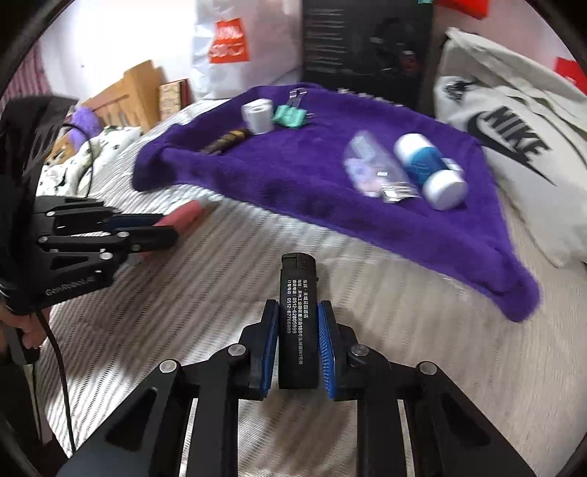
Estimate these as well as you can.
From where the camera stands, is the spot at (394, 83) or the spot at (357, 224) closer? The spot at (357, 224).
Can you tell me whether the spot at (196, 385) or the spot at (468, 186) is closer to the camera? The spot at (196, 385).
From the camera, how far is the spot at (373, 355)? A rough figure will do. 76 millimeters.
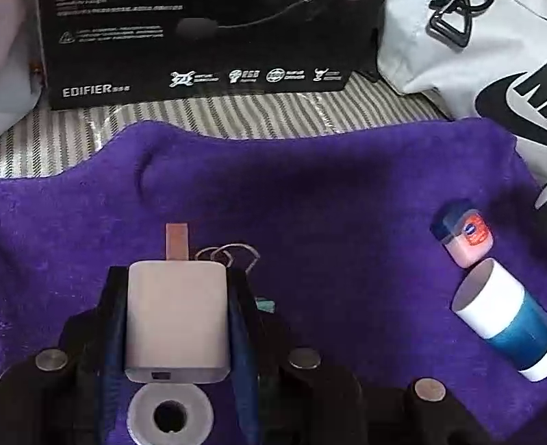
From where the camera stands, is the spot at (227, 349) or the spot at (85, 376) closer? The spot at (85, 376).
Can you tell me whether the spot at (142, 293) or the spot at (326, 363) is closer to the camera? The spot at (326, 363).
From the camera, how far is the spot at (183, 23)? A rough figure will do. 202 millimeters.
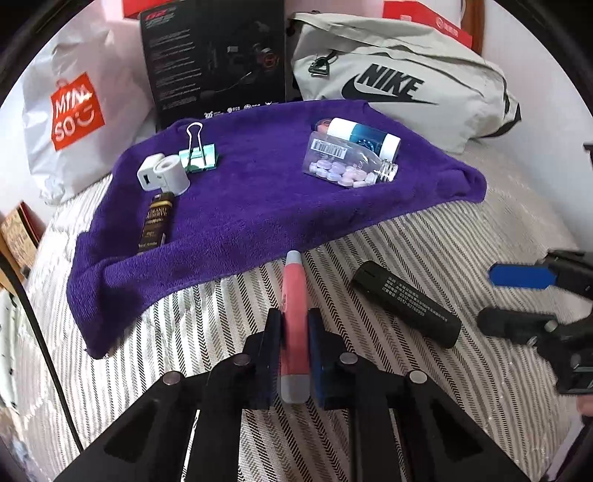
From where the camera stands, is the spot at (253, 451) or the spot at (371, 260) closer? The spot at (253, 451).
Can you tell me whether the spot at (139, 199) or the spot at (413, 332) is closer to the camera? The spot at (413, 332).
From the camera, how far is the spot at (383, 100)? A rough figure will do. 254 millimeters.
